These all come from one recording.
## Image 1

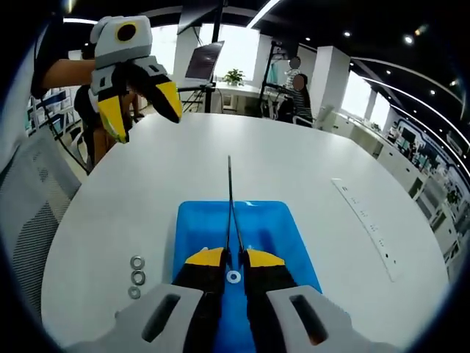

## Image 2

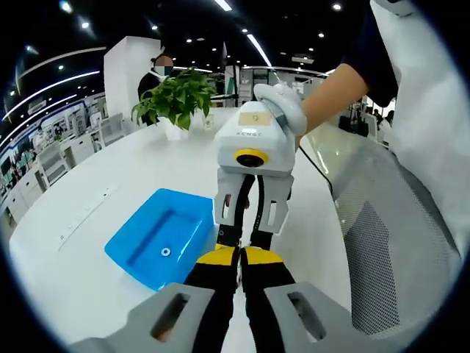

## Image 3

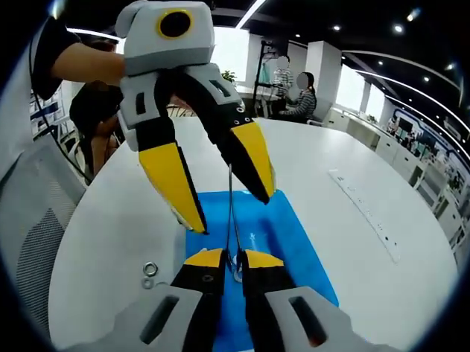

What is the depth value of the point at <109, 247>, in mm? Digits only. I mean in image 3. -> 146
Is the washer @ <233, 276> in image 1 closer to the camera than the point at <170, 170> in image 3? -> No
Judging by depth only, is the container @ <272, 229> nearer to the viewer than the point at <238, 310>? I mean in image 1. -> No
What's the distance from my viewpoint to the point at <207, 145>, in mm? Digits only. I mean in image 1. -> 377
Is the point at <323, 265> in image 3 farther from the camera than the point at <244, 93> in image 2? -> No
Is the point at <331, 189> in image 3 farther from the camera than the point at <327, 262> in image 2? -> Yes
